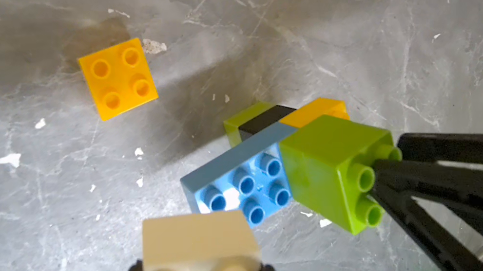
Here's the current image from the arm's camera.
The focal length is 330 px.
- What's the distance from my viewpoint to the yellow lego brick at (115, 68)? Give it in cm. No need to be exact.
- 16 centimeters
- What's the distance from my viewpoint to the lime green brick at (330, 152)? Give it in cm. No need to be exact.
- 13 centimeters
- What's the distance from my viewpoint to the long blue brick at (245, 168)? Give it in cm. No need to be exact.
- 16 centimeters
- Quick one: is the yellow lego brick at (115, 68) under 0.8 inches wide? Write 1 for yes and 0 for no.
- 0
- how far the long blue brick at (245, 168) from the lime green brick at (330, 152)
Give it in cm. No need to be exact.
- 4 centimeters
